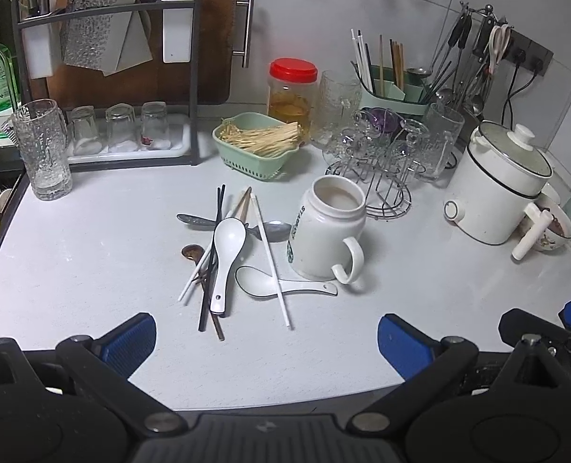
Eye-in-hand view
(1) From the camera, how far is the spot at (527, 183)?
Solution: 49.1 cm
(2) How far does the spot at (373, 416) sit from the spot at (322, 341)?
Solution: 36.9 cm
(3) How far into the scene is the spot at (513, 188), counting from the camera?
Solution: 50.7 cm
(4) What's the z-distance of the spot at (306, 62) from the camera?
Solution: 64.4 cm
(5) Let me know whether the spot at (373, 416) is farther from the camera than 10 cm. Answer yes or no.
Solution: no
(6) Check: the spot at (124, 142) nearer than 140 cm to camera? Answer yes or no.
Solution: yes
